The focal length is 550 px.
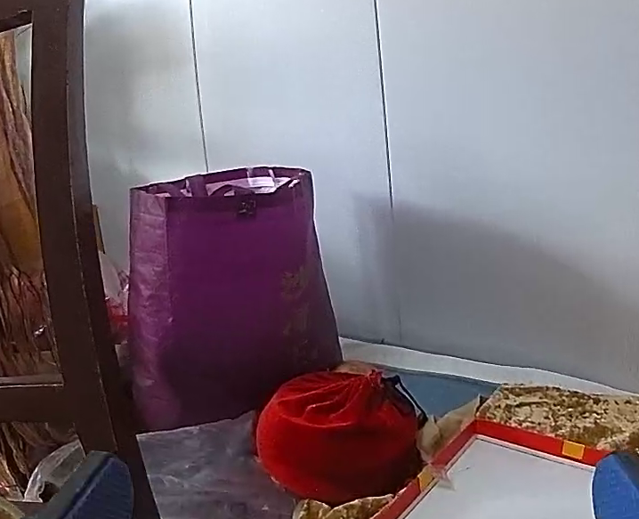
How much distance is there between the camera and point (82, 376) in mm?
395

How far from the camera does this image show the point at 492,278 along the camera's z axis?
2.440 ft

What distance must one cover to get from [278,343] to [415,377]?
0.782 ft

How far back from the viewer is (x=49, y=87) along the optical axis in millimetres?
378

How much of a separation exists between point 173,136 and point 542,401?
0.832m

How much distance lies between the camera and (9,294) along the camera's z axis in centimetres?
49.3

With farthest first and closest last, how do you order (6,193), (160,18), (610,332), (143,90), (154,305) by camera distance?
1. (143,90)
2. (160,18)
3. (610,332)
4. (154,305)
5. (6,193)

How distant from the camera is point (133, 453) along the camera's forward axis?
16.86 inches

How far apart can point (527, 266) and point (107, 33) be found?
1015 mm

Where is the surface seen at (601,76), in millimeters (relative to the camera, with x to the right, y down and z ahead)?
(337, -229, 577)

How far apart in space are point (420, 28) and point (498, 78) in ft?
0.437

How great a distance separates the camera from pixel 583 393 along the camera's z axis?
65.0 cm

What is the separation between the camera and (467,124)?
704 millimetres

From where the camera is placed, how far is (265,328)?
2.022 ft

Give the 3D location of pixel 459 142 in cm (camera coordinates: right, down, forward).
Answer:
(18.9, -16.1, 71.8)

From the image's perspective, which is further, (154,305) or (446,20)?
(446,20)

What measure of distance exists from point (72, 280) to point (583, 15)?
62.2cm

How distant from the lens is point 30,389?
400 millimetres

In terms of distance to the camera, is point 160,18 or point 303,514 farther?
point 160,18

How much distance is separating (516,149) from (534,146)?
25mm

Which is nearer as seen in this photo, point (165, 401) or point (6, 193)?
point (6, 193)

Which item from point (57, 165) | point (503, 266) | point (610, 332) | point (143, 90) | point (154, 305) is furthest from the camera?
point (143, 90)

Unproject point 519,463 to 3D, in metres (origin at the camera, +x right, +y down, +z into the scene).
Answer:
(0.222, 0.228, 0.555)
